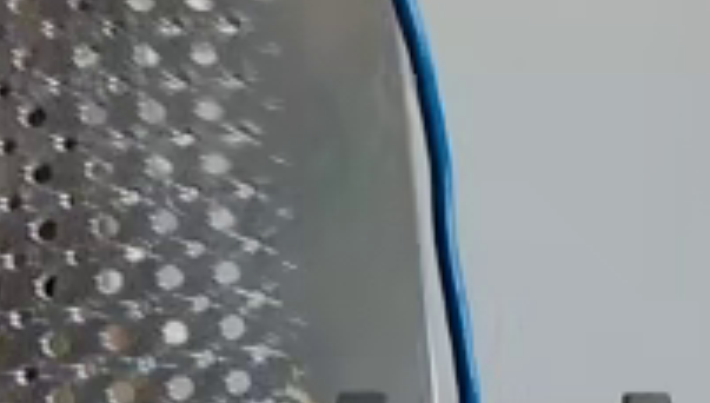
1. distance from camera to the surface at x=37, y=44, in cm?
40 cm
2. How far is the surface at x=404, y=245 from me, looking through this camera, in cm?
41 cm
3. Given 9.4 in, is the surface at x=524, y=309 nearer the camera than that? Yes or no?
no
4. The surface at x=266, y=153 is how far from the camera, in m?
0.40 m
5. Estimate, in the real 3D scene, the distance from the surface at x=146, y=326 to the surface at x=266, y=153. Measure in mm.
76 mm
